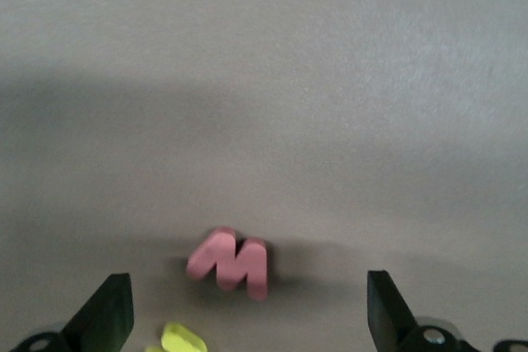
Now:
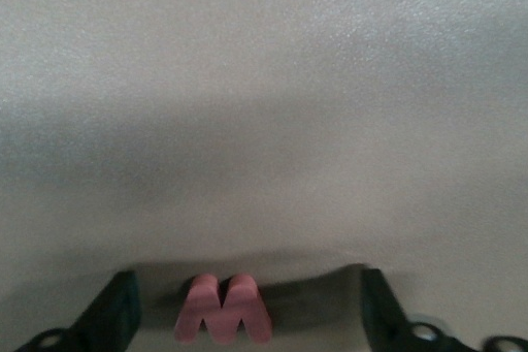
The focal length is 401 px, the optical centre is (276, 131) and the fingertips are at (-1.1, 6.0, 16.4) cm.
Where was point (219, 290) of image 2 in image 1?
[236, 243]
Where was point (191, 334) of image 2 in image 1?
[202, 274]
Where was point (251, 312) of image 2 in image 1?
[256, 269]
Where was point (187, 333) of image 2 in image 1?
[199, 272]
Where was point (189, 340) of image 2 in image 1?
[197, 277]
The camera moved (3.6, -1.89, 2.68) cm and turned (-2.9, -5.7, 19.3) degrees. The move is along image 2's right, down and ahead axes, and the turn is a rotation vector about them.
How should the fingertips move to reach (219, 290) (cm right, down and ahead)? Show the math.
Same point in image 1: (236, 243)
Lens distortion: small
With the camera's turn undone = (236, 243) rotated by (2.9, 5.7, -19.3) degrees = (311, 222)
Shift in x = 311 - 219 = 92 px
Pixels from centre = 311 - 276 = 35 px
Depth = (focal length · move right - pixels from centre · move ahead) / shift = (401 · 3.6 - 35 · 2.68) / 92 = (1443.6 - 93.8) / 92 = 1349.8 / 92 = 14.7 cm
Right of the camera = (x - centre x) · depth / focal length = (219 - 276) · 14.7 / 401 = -2.1 cm
Down from the camera = (y - centre y) · depth / focal length = (290 - 131) · 14.7 / 401 = 5.8 cm
From the fingertips = (right, down, depth) - fingertips = (-2.1, 5.8, 14.7) - (-1.1, 6.0, 16.4) = (-1.0, -0.2, -1.7) cm
Is that point where the fingertips would close? yes
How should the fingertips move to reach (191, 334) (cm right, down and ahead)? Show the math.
Same point in image 1: (202, 274)
Lens distortion: small
With the camera's turn undone = (202, 274) rotated by (2.9, 5.7, -19.3) degrees = (289, 260)
Shift in x = 289 - 191 = 98 px
Pixels from centre = 289 - 276 = 13 px
Depth = (focal length · move right - pixels from centre · move ahead) / shift = (401 · 3.6 - 13 · 2.68) / 98 = (1443.6 - 34.84) / 98 = 1408.76 / 98 = 14.4 cm
Right of the camera = (x - centre x) · depth / focal length = (191 - 276) · 14.4 / 401 = -3.1 cm
Down from the camera = (y - centre y) · depth / focal length = (334 - 131) · 14.4 / 401 = 7.3 cm
From the fingertips = (right, down, depth) - fingertips = (-3.1, 7.3, 14.4) - (-1.1, 6.0, 16.4) = (-2.0, 1.3, -2.0) cm
Is that point where the fingertips would close? maybe
